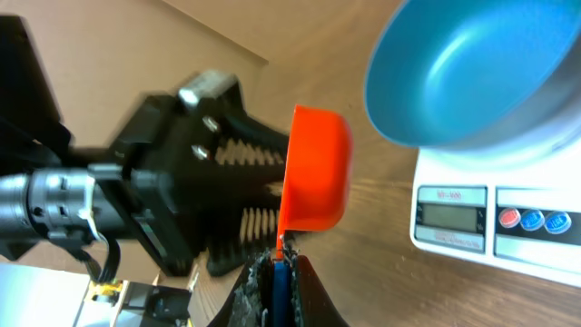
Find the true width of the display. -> Maybe 2.0 centimetres.
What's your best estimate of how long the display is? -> Probably 4.7 centimetres.
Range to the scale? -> Roughly 23.6 centimetres from the viewpoint.
